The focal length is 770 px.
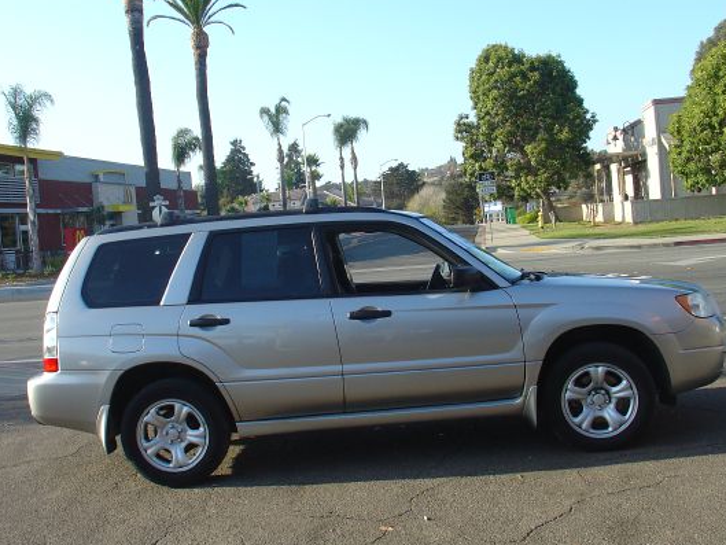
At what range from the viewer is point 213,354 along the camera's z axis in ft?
16.8

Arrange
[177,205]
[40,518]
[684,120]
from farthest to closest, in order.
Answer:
[177,205] > [684,120] > [40,518]

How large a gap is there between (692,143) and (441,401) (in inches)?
1259

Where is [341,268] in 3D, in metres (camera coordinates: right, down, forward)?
(-0.16, -0.03, 5.59)

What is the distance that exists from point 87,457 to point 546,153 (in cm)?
3916

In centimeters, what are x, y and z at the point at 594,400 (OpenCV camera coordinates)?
(157, 87, 527)

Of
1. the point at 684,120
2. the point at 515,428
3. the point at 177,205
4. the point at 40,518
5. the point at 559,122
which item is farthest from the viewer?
the point at 177,205

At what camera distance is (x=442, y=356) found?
16.9 feet

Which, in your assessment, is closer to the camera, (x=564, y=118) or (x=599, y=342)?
(x=599, y=342)

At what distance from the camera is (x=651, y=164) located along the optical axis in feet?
139

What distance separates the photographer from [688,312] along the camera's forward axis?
17.5 feet

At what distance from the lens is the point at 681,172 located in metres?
34.8

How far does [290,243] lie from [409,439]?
72.2 inches

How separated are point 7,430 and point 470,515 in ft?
15.7

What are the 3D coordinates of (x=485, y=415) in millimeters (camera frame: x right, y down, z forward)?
(829, 969, 5261)

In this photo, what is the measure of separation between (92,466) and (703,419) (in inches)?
186

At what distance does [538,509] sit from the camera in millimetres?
4459

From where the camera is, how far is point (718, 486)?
4623 millimetres

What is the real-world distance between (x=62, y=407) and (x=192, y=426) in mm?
908

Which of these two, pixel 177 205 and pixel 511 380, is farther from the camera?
pixel 177 205

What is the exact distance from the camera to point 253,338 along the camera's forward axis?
5.12 m

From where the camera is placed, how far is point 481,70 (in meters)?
44.3

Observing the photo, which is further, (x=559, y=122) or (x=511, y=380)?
(x=559, y=122)
